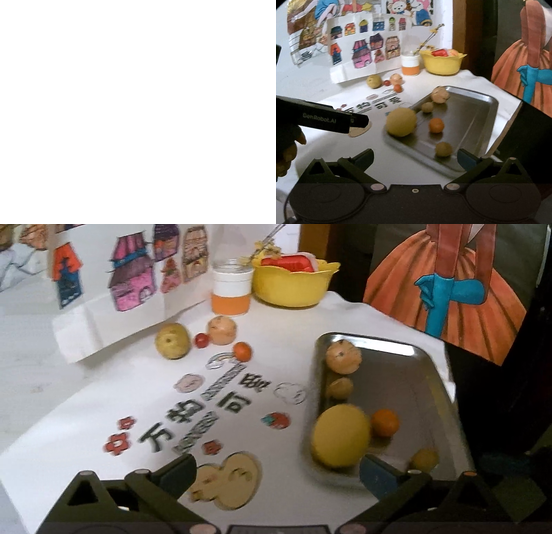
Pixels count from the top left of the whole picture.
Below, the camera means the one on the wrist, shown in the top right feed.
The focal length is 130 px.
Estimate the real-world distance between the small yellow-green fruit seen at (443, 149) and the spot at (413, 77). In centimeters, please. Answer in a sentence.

In the real scene, the small yellow-green fruit seen at (443, 149) and the spot at (413, 77) are separated by 40.8 cm, point to point.

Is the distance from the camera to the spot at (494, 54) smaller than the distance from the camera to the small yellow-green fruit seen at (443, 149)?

No.

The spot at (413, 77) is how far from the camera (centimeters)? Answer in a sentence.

Seen from the camera, the spot at (413, 77) lies at a depth of 53.9 cm.

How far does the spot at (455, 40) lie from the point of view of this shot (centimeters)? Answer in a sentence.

The distance from the camera to the spot at (455, 40) is 56.6 cm.

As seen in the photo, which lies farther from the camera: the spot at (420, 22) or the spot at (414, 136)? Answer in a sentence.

Between the spot at (420, 22) and the spot at (414, 136), the object deeper in the scene is the spot at (420, 22).

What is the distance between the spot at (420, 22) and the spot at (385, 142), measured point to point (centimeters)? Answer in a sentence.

The direct distance between the spot at (420, 22) and the spot at (385, 142) works out to 56.8 cm.

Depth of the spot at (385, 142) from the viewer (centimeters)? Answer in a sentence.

The depth of the spot at (385, 142) is 25.2 cm.

